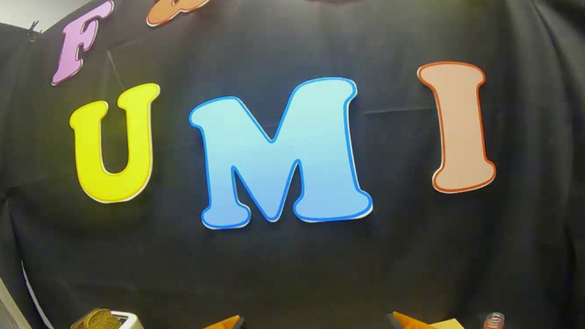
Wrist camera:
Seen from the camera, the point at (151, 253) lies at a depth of 0.553 metres.
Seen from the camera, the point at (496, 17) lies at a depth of 0.479 metres.
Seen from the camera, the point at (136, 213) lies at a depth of 0.559 metres.
